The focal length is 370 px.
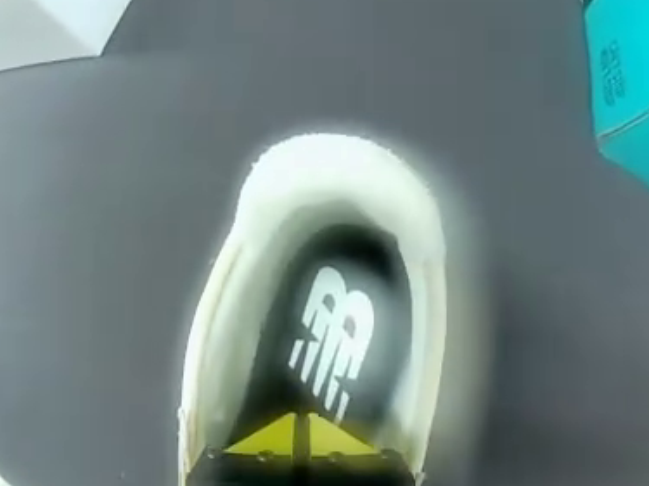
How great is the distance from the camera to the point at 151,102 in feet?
0.663

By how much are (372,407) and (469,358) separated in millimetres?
80

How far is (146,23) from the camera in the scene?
0.211 meters

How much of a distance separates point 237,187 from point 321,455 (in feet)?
0.480

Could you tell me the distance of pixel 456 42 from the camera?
19.2 cm

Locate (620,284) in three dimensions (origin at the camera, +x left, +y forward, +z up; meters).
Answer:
(-0.185, 0.171, -0.019)

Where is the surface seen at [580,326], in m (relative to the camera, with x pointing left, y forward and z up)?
(-0.151, 0.171, -0.044)

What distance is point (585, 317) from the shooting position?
172 mm

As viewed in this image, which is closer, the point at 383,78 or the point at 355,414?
the point at 355,414

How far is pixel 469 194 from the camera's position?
18.3 cm

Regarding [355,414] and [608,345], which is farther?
[608,345]

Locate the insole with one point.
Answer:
[331, 327]

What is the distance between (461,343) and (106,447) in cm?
23.3

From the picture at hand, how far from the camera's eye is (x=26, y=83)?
0.219 metres

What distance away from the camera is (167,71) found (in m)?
0.204

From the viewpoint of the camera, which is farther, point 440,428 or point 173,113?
point 173,113

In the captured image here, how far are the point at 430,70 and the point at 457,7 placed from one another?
62 mm

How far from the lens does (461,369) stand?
0.175 m
